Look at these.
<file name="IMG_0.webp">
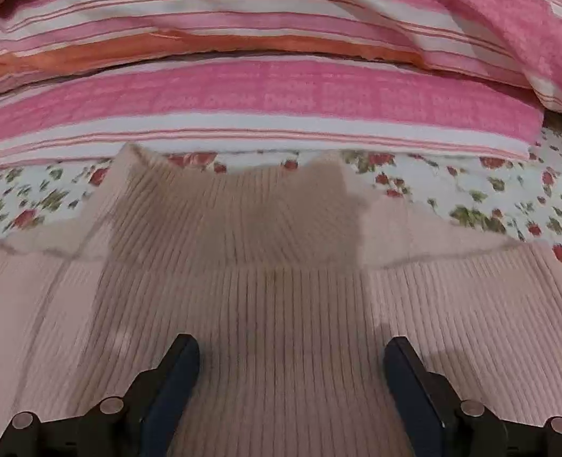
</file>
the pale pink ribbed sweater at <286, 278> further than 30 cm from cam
No.
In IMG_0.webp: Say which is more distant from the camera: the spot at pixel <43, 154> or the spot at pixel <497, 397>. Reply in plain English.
Of the pair the spot at pixel <43, 154> and the spot at pixel <497, 397>, the one farther out is the spot at pixel <43, 154>.
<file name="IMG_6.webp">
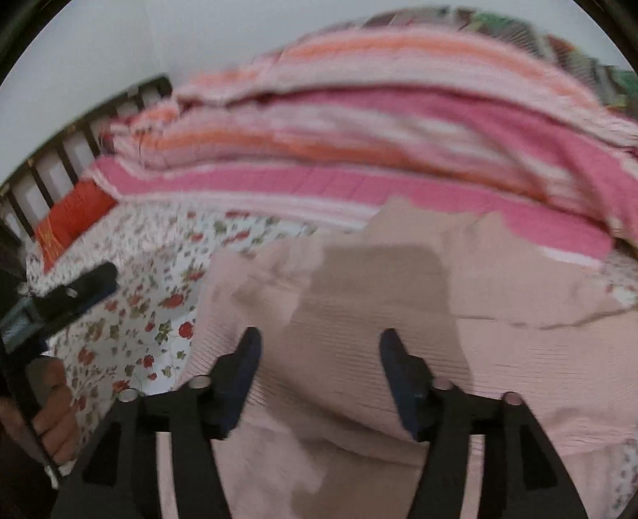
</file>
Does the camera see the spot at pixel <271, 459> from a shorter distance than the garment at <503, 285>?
Yes.
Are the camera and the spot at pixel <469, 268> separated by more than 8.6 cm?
Yes.
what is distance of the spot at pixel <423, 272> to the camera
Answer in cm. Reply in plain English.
The spot at pixel <423, 272> is at a depth of 20.7 cm.
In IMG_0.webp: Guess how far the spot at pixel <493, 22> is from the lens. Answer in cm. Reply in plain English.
The picture puts the spot at pixel <493, 22> at a depth of 16.4 cm.
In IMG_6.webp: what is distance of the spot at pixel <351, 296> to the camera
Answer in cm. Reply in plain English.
The spot at pixel <351, 296> sits 20.6 cm from the camera.
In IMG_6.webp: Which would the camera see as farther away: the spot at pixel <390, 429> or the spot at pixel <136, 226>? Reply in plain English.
Of the spot at pixel <390, 429> and the spot at pixel <136, 226>, the camera is farther from the spot at pixel <136, 226>.
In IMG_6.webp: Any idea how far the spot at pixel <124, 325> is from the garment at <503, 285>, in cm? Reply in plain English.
Measured in 3D, the distance from the spot at pixel <124, 325> to the garment at <503, 285> is 38.8 cm.
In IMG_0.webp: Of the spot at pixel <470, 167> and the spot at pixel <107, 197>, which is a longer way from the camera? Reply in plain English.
Comparing the spot at pixel <107, 197> and the spot at pixel <470, 167>, the more distant object is the spot at pixel <470, 167>.
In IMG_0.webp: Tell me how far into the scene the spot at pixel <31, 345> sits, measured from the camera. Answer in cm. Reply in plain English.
The estimated depth of the spot at pixel <31, 345> from the camera is 10.9 cm.
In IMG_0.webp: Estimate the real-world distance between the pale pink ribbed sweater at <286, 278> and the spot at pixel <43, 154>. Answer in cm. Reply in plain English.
The distance separating the pale pink ribbed sweater at <286, 278> and the spot at pixel <43, 154> is roughly 23.2 cm.
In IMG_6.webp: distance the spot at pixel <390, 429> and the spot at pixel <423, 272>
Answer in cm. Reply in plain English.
The direct distance between the spot at pixel <390, 429> and the spot at pixel <423, 272> works out to 13.4 cm.
